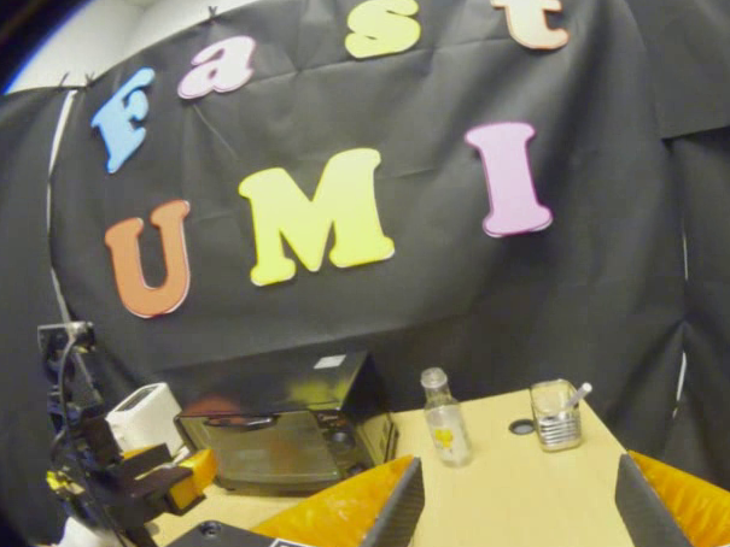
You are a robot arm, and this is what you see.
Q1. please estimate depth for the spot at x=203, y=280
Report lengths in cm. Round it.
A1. 96 centimeters

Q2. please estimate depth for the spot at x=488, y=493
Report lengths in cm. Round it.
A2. 46 centimeters

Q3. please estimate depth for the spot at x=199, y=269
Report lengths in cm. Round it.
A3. 96 centimeters

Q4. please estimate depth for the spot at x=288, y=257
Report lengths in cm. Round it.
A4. 94 centimeters

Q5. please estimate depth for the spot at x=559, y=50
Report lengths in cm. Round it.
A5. 78 centimeters

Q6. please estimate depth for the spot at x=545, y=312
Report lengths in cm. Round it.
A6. 84 centimeters

